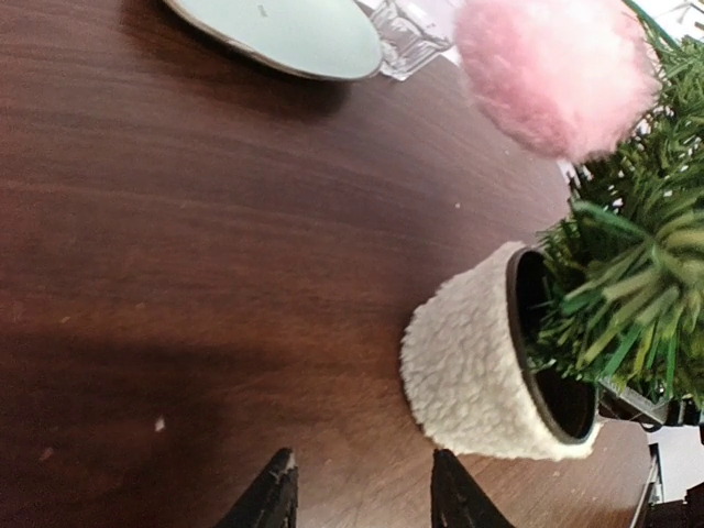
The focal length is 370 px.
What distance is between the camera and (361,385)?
0.156 meters

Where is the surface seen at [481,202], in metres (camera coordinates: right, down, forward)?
(0.107, -0.065, 0.315)

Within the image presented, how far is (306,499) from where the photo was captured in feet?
0.390

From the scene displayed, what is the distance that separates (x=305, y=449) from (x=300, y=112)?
7.02 inches

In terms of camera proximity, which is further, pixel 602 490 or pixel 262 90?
pixel 602 490

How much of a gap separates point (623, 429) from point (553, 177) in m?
0.442

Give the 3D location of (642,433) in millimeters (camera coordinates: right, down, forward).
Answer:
(496, 279, 481)

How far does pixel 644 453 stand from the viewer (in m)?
0.455

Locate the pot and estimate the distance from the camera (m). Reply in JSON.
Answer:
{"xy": [474, 374], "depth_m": 0.137}

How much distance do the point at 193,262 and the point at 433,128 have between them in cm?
26.4

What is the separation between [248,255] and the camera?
14.5 centimetres

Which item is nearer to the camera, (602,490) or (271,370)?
(271,370)

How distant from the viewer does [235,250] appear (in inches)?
5.59

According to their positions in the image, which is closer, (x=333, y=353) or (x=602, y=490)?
(x=333, y=353)

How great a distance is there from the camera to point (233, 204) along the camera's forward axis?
15.0 centimetres

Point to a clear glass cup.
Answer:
[408,29]

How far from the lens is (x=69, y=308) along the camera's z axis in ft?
0.303

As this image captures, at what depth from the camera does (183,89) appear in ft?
0.500

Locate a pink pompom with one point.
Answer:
(556, 72)

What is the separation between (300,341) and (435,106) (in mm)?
297
